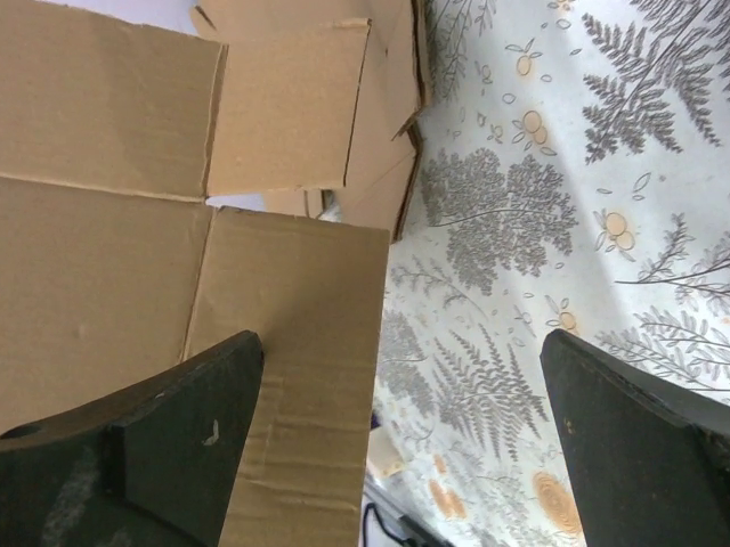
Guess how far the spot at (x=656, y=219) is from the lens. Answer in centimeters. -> Looks like 17.3 cm.
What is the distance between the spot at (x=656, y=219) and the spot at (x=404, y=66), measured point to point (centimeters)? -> About 16.3 cm apart.
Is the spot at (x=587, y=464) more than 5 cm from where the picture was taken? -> Yes
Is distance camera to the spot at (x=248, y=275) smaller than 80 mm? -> No
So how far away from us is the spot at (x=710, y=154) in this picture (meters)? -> Looks like 0.148 m.
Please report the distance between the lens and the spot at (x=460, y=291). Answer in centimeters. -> About 32.0 cm from the camera.
